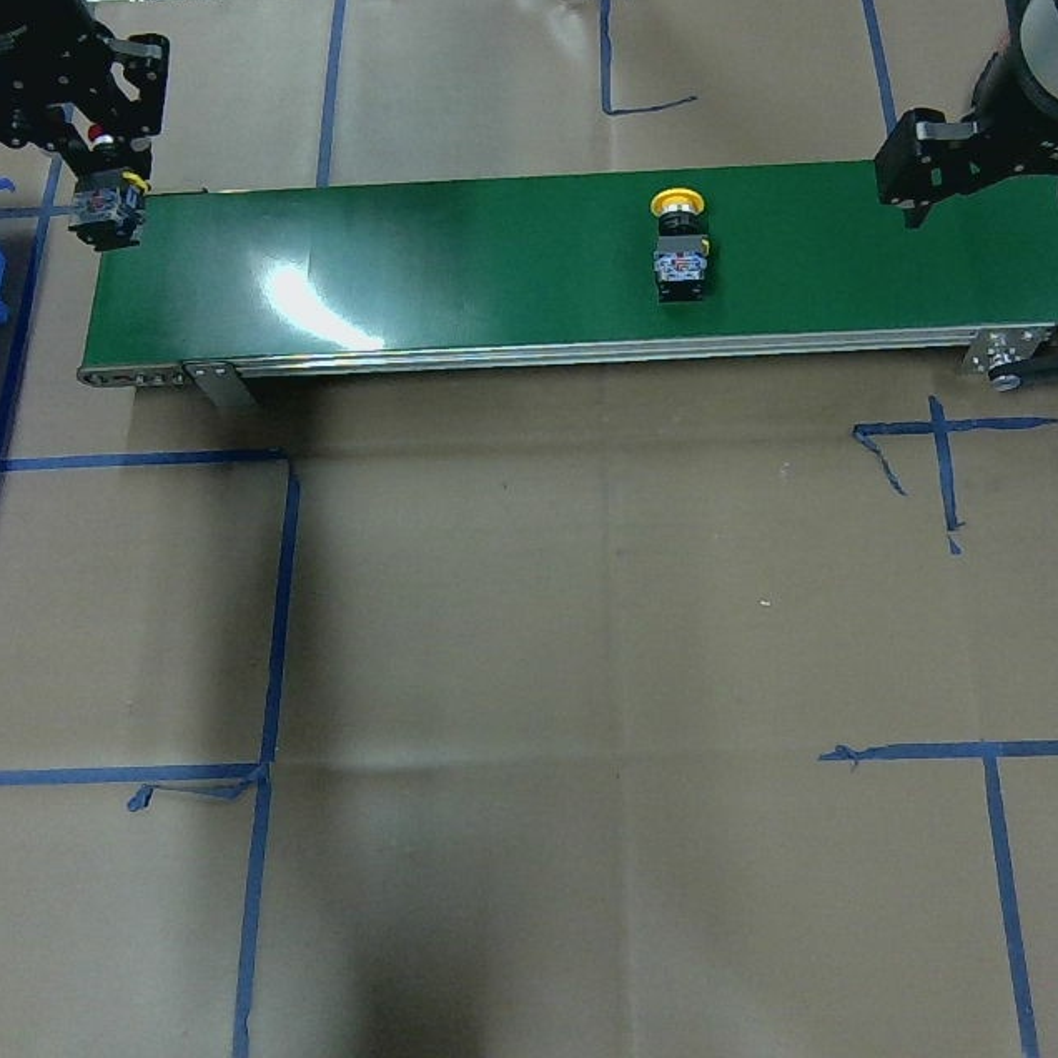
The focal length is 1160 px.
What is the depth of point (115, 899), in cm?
76.8
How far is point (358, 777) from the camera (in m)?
0.79
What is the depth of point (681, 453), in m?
0.87
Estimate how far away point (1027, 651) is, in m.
0.80
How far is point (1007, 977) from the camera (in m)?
0.72
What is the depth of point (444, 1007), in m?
0.73
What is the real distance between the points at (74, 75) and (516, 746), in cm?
49.6
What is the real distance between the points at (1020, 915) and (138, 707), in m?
0.61
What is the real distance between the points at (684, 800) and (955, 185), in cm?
42.4
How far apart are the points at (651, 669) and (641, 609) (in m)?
0.04
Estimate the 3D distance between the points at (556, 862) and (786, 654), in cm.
21.0
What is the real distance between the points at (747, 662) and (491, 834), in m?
0.21
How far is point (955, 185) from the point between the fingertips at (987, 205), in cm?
7.9
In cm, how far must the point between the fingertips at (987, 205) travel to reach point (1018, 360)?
20.4
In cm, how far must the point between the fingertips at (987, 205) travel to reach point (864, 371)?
22.7
